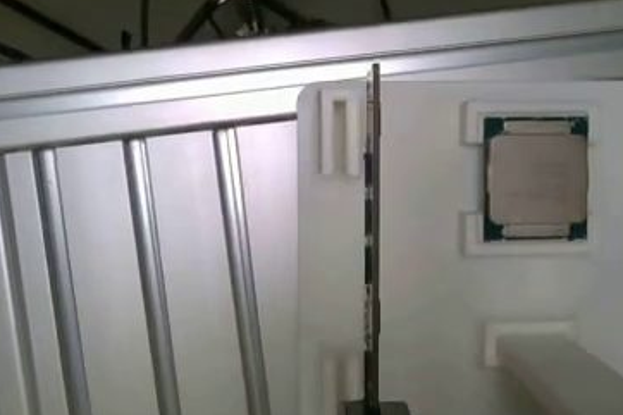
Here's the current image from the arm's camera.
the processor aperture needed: 4.4 cm.
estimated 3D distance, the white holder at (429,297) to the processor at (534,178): 6.8 cm.
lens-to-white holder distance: 29.5 cm.
